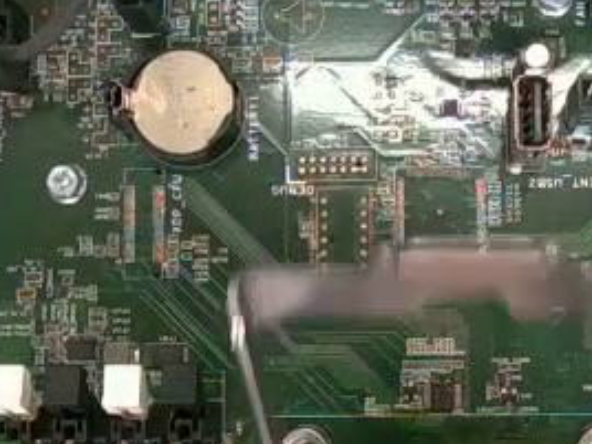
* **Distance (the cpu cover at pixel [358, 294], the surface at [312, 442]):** 2.9 cm.
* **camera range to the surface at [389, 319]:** 16.5 cm.
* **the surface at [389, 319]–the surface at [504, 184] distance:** 3.4 cm.
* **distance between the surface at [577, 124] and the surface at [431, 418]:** 6.2 cm.
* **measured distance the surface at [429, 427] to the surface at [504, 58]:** 7.2 cm.
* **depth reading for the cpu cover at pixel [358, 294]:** 16.6 cm.
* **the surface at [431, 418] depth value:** 16.0 cm.
